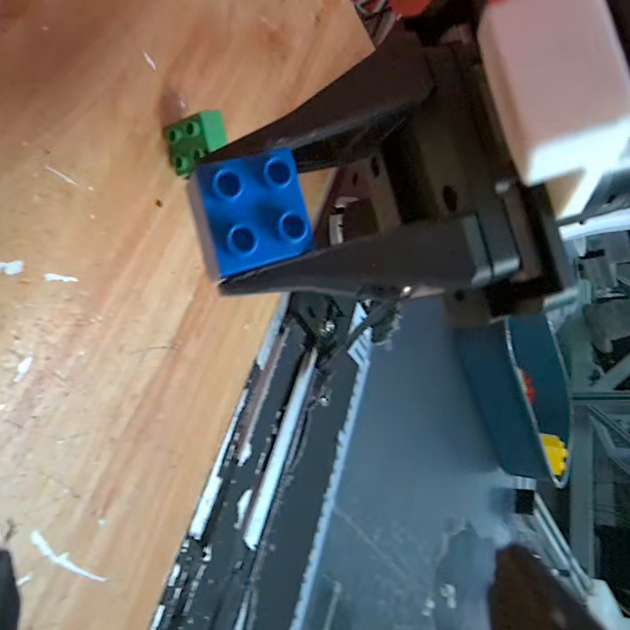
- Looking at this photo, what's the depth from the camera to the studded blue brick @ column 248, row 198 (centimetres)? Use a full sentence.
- The estimated depth of the studded blue brick @ column 248, row 198 from the camera is 19.7 centimetres.
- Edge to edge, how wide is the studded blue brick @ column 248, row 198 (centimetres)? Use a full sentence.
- A gripper closing on the studded blue brick @ column 248, row 198 needs an opening of about 3.5 centimetres.
